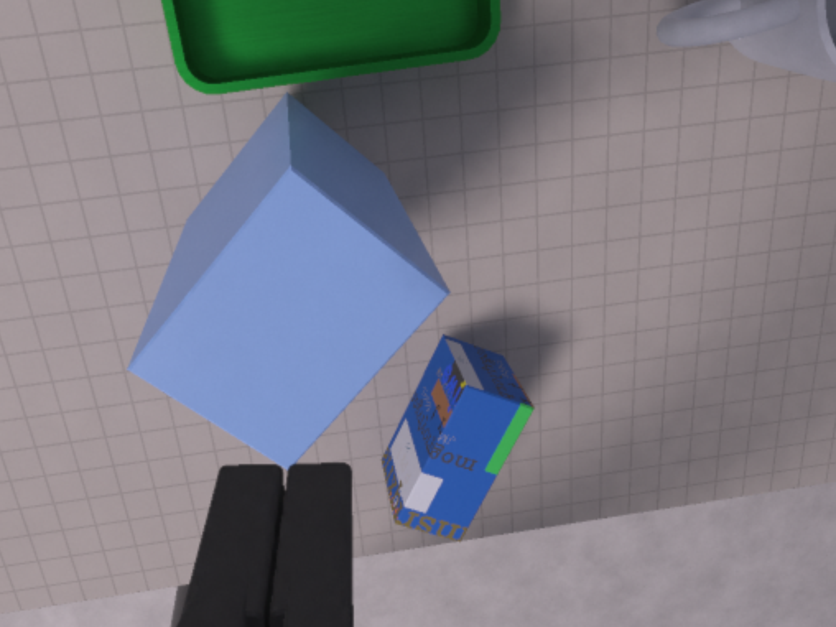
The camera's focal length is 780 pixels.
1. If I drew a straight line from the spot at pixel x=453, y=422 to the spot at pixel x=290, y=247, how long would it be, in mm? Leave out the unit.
160
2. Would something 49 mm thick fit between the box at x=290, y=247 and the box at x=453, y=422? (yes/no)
Yes
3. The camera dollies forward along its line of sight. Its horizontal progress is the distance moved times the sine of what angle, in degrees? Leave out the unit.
25
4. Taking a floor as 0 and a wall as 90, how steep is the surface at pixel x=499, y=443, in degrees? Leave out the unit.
0
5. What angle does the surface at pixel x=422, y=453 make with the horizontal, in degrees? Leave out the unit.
89
